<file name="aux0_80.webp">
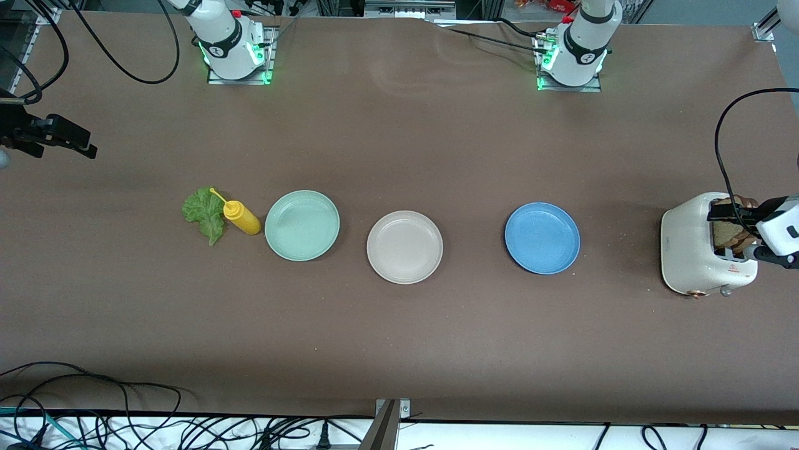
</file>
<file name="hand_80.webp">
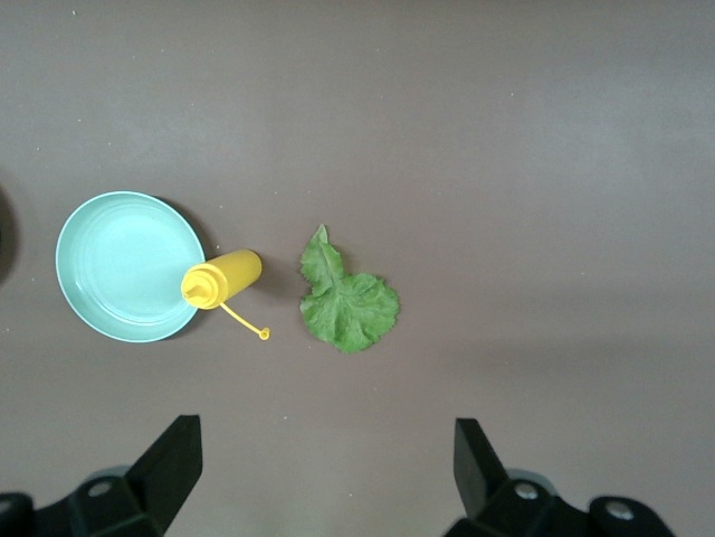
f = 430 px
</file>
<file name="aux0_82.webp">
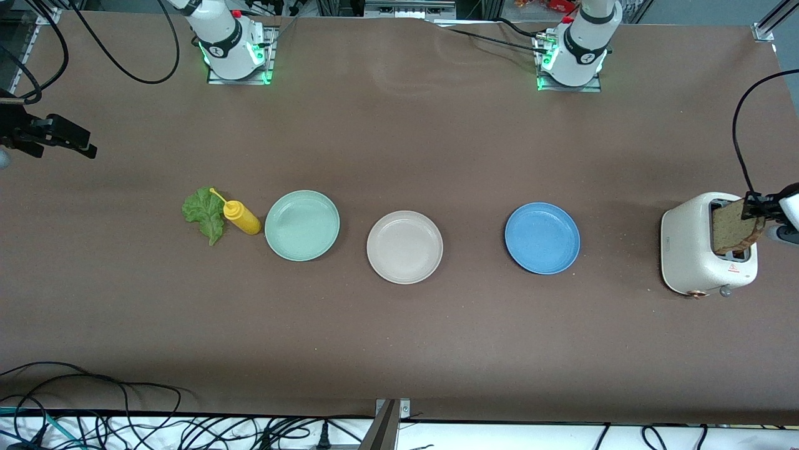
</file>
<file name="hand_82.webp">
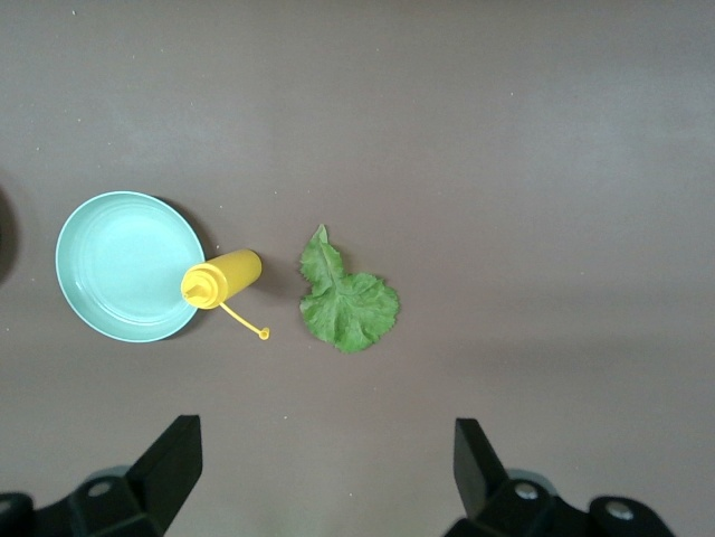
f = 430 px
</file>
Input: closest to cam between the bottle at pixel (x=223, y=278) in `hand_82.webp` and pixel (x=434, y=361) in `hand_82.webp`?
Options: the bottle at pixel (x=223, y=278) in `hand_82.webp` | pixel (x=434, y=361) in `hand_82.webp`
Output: the bottle at pixel (x=223, y=278) in `hand_82.webp`
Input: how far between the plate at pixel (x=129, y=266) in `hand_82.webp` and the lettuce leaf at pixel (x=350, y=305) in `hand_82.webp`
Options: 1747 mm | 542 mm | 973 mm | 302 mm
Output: 302 mm
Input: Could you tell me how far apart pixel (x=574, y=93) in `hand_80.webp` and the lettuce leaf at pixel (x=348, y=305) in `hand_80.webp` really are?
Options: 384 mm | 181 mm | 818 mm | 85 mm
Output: 384 mm
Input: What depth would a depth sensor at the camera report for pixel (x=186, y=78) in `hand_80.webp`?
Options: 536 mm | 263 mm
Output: 536 mm
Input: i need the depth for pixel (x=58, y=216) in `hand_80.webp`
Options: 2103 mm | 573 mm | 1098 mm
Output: 573 mm
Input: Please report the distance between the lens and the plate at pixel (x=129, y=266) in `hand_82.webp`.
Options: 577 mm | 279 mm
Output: 577 mm
